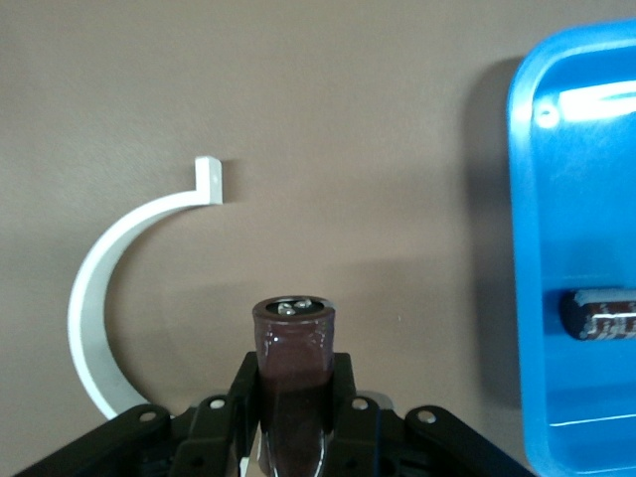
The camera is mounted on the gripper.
**Question:** How far apart, point to point, are the curved white bracket seen at (100, 287) and the spot at (567, 432) in millimeters? Leave out the unit.
**Answer:** 309

**Question:** Let me check the distance from the spot at (464, 136) to the spot at (455, 369). Use millimeters. Leave out the unit.
**Answer:** 148

**Question:** Depth estimate for the spot at (222, 401), please. Use millimeters. Leave out the unit.
**Answer:** 120

**Question:** Compute the norm of the vector from the spot at (528, 130) to the spot at (293, 451). Use millimeters. Leave out the unit.
**Answer:** 185

**Question:** What distance separates the spot at (528, 130) from the camera in millimeters? Leave out the unit.
**Answer:** 197

**Question:** How far is the curved white bracket seen at (100, 287) from me, looking through this camera in millimeters? Leave out the unit.
**Answer:** 227

**Question:** How far from the camera would you say the spot at (567, 432) is in millimeters? Leave out the unit.
**Answer:** 250

